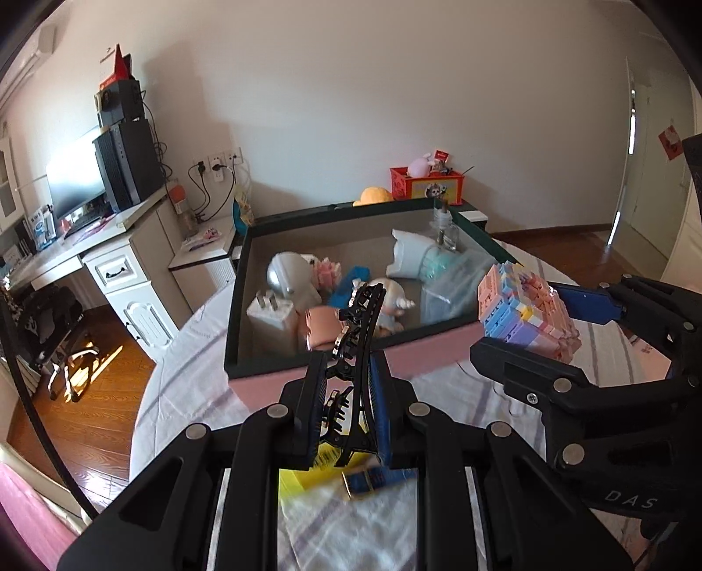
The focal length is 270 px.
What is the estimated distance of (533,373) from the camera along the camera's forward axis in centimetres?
8.0

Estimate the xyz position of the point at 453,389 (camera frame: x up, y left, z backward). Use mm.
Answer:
(-84, -91, -202)

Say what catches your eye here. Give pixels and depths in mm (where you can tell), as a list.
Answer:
- pink box [281, 382]
- grey round lamp [288, 274]: 239 mm
- blue box [373, 478]: 143 mm
- black hair clip [358, 346]: 121 mm
- white charger [270, 314]: 220 mm

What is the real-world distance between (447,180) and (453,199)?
11.1 cm

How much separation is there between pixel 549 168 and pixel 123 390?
303.4cm

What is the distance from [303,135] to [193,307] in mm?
977

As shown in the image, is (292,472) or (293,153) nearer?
(292,472)

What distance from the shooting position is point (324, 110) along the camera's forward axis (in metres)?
1.08

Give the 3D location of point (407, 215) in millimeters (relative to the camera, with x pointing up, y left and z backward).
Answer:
(109, -95, -387)

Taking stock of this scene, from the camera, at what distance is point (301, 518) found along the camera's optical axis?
13.1 centimetres

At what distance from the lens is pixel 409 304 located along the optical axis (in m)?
0.24

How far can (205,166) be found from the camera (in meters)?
1.11

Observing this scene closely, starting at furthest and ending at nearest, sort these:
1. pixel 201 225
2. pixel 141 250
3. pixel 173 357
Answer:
1. pixel 201 225
2. pixel 141 250
3. pixel 173 357

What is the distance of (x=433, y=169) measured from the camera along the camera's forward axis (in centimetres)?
124.3

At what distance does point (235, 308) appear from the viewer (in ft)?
0.74

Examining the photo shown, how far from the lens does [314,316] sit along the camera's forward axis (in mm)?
222

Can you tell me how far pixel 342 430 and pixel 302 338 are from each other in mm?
124

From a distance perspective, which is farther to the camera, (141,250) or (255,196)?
(255,196)
